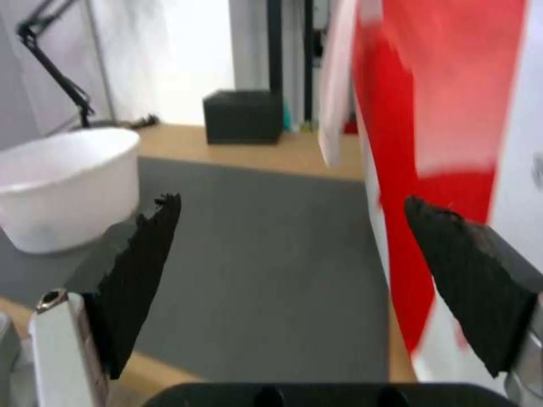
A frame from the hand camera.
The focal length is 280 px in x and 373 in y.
range to the bowl near x=65, y=187 = 0.377m.
the bag near x=452, y=141 depth value = 0.167m.
3D dist the bag near x=452, y=141 to the bowl near x=65, y=187 = 0.446m.
